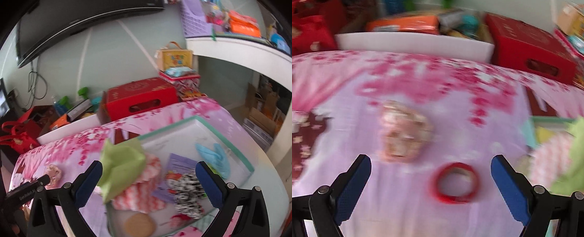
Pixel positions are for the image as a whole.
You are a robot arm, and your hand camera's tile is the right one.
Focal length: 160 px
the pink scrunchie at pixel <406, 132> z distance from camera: 189 millimeters
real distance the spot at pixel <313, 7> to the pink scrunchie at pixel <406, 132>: 448 millimeters
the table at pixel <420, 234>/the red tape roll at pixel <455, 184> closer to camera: the table
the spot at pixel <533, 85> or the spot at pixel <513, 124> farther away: the spot at pixel <533, 85>
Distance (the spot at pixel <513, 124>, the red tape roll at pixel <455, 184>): 145 millimeters
